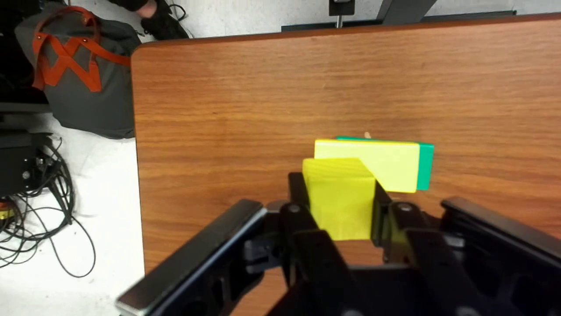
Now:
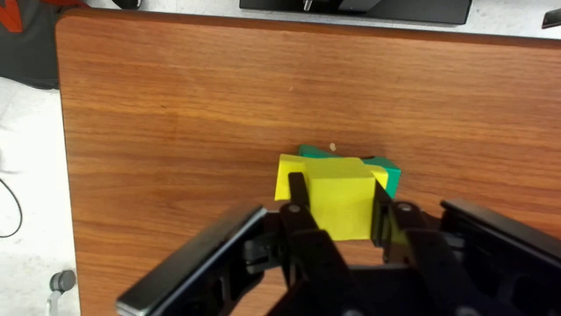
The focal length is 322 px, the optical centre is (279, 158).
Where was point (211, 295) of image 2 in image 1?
on the gripper
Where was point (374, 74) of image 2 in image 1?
[399, 64]
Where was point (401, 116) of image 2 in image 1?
[431, 100]
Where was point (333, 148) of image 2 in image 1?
[368, 137]
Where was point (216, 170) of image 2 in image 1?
[261, 166]
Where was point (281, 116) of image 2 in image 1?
[316, 111]
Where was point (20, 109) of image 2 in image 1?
[97, 159]
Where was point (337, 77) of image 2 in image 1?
[365, 70]
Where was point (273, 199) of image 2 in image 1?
hidden
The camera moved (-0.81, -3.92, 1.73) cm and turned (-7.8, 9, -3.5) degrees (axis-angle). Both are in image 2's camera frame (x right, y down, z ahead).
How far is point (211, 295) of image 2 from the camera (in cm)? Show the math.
Match in image 1: it moves with the camera, so can't triangulate
Estimated depth ≈ 8.7 cm
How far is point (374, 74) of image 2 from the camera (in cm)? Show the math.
Match in image 1: (399, 64)
Lens distortion: small
With the camera's turn undone = (399, 64) rotated by (7.8, -9, 3.5) degrees = (355, 26)
Shift in y = 26 - 74 = -48 px
Pixels from centre = 26 - 158 = -132 px
Depth = (focal length × move down - pixels from centre × move ahead) / shift = (322 × (-3.92) - (-132) × 1.73) / (-48) = (-1262.24 - (-228.36)) / (-48) = -1033.88 / (-48) = 21.5 cm
